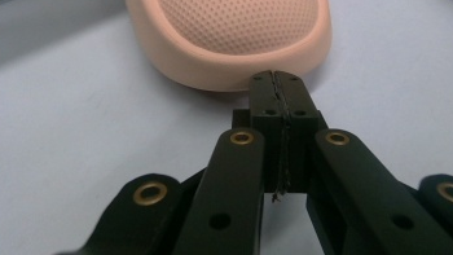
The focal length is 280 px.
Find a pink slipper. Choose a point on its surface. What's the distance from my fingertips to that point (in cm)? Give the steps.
Where the fingertips would meet: at (280, 104), depth: about 11.2 cm
Pink slipper: at (231, 3), depth: about 11.0 cm
Forward = object depth - fingertip depth = 11.0 - 11.2 = -0.2 cm
Right of the fingertips: about -1.9 cm
Down from the fingertips: about -4.0 cm
Total distance = sqrt(forward^2 + right^2 + down^2) = sqrt((-0.2)^2 + (-1.9)^2 + (-4.0)^2) = 4.4 cm
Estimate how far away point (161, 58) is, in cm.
10.0
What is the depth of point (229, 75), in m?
0.099
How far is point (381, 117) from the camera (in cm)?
12.7
